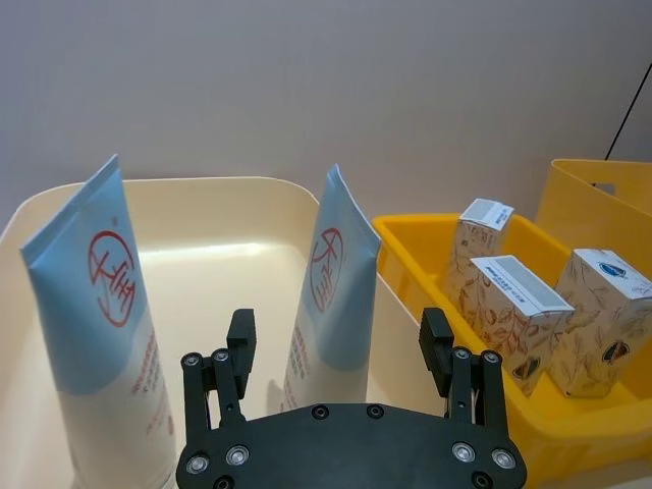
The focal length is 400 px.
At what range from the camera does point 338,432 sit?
4.67 inches

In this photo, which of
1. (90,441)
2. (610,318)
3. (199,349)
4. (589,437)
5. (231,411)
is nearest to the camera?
(231,411)

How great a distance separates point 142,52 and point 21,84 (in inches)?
3.84

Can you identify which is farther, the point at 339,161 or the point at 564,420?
the point at 339,161

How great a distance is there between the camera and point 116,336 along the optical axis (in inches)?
5.92

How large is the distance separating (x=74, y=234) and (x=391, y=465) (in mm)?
122

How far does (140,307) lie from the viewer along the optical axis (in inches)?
7.00

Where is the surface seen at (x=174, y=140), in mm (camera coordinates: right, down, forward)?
(-141, -100, 376)

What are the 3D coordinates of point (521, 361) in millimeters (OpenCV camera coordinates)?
(124, 73, 252)

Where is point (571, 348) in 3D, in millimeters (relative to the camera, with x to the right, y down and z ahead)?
(187, 78, 302)

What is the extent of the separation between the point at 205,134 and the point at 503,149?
355mm

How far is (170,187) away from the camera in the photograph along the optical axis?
38.7 centimetres

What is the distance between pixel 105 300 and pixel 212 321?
0.20 metres

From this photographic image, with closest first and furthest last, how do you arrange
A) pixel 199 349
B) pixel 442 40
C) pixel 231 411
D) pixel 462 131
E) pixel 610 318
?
pixel 231 411, pixel 610 318, pixel 199 349, pixel 442 40, pixel 462 131

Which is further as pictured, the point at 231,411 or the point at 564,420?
the point at 564,420

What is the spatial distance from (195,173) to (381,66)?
0.21 m

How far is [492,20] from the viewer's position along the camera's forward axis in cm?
40.2

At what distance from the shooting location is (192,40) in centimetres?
33.6

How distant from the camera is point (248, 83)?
0.37 m

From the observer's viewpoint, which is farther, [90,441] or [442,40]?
[442,40]

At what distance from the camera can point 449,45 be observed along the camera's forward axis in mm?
403

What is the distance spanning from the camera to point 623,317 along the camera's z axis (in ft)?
0.86

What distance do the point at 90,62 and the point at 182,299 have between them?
211mm
